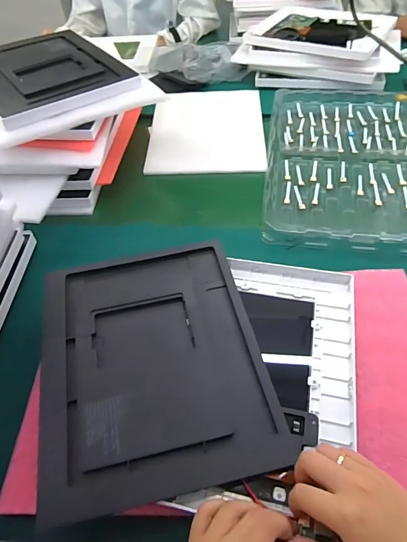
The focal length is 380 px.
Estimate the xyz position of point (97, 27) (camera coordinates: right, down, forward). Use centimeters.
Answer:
(-37.7, -86.7, 132.5)

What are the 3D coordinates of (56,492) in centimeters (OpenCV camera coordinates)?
(-13.7, 20.7, 35.9)

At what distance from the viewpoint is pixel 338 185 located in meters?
0.695

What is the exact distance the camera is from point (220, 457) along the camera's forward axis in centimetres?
38.2

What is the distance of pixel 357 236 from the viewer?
0.595 meters

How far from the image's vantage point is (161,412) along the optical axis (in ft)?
1.330

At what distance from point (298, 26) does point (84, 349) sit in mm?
972

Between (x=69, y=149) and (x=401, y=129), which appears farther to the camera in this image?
(x=401, y=129)

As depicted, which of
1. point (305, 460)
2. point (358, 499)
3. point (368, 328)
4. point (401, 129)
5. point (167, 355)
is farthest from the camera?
point (401, 129)

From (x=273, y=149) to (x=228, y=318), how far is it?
39.6 centimetres

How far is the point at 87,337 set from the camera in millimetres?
460

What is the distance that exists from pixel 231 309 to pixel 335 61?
27.41 inches

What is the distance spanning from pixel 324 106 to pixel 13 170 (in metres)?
0.673

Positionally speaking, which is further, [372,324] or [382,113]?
[382,113]

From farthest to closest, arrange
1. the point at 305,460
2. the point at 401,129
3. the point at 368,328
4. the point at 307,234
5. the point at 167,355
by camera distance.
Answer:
the point at 401,129, the point at 307,234, the point at 368,328, the point at 167,355, the point at 305,460

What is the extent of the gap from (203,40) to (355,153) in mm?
875

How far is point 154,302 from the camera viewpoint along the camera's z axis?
49.2 cm

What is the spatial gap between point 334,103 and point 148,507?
871 millimetres

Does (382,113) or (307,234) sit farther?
(382,113)

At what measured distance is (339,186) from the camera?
69.3cm

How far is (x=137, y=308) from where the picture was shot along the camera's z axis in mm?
488

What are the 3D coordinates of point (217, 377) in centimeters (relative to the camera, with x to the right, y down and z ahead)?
(1.6, 11.8, 42.8)

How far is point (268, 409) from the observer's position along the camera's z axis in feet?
1.324
